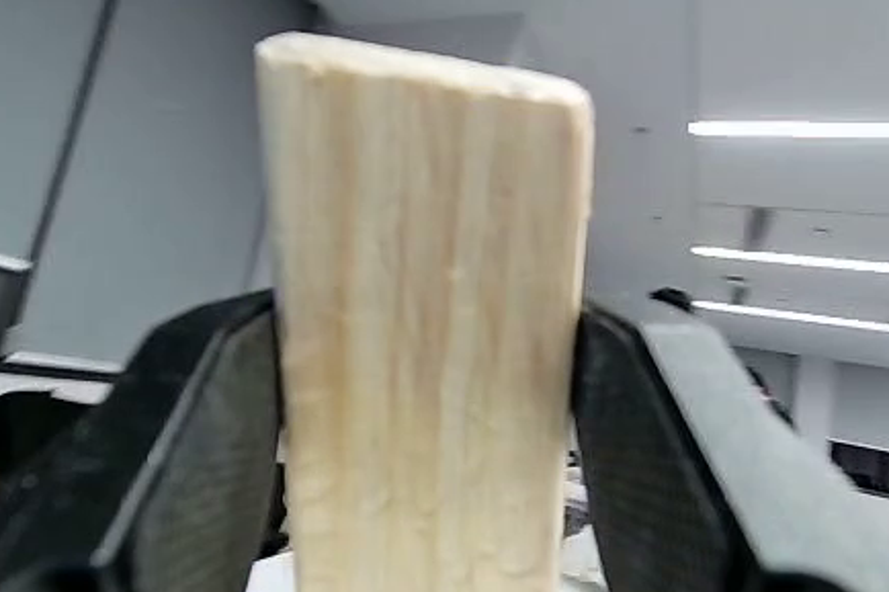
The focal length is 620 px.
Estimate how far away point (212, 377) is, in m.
0.07
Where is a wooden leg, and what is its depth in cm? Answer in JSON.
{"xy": [429, 177], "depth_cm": 8.0}
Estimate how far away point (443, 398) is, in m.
0.09
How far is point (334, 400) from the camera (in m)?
0.09
